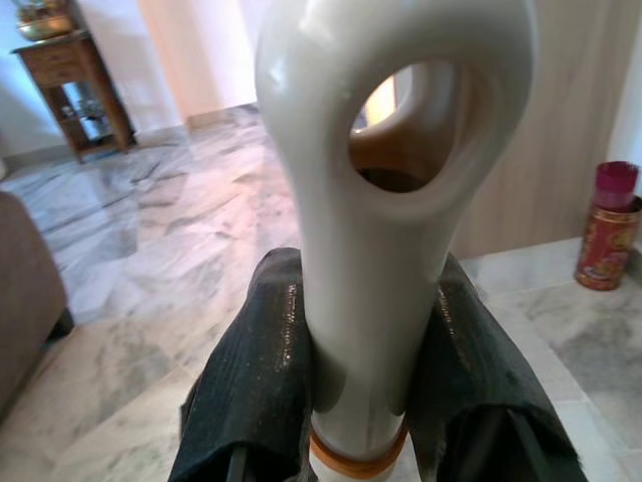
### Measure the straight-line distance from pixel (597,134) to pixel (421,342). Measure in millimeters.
1185 millimetres

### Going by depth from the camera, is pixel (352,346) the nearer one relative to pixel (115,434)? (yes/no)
yes

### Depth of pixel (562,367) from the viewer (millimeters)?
904 millimetres

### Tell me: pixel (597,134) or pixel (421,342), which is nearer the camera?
pixel (421,342)

